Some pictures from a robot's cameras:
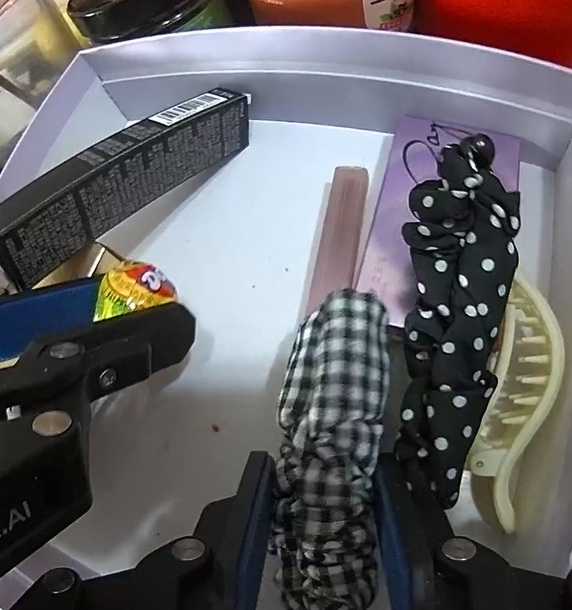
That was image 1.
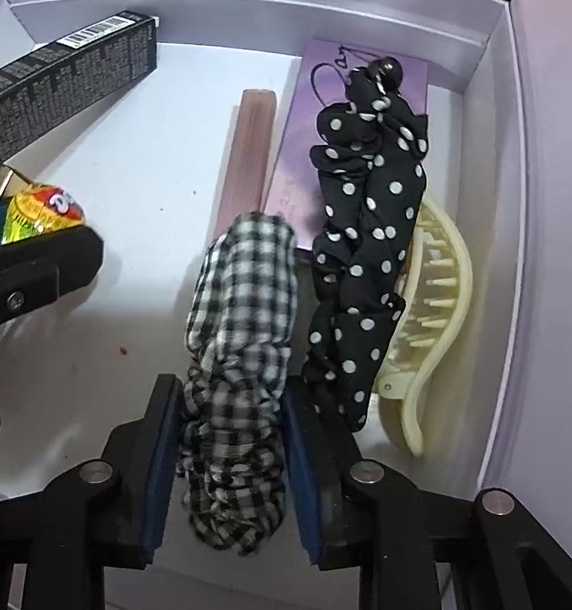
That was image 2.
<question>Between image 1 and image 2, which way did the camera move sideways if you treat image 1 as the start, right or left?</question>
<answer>right</answer>
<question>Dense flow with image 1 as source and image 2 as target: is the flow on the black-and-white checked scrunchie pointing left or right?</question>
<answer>left</answer>
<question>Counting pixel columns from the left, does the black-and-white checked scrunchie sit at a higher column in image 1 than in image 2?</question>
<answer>yes</answer>
